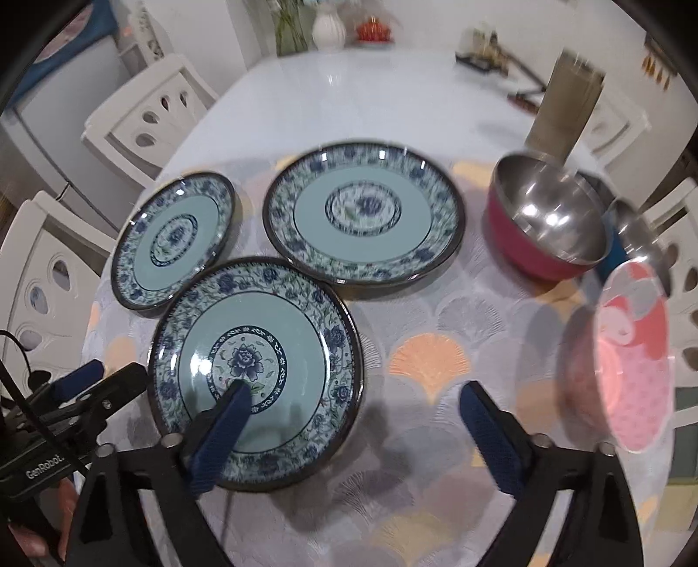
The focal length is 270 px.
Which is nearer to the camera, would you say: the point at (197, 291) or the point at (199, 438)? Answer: Measured from the camera, the closer of the point at (197, 291) and the point at (199, 438) is the point at (199, 438).
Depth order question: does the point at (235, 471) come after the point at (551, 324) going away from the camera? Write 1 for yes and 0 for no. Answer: 0
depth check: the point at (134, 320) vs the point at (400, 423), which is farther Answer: Between the point at (134, 320) and the point at (400, 423), the object deeper in the scene is the point at (134, 320).
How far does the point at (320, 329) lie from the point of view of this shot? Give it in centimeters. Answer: The estimated depth of the point at (320, 329) from the camera is 19.1 centimeters.
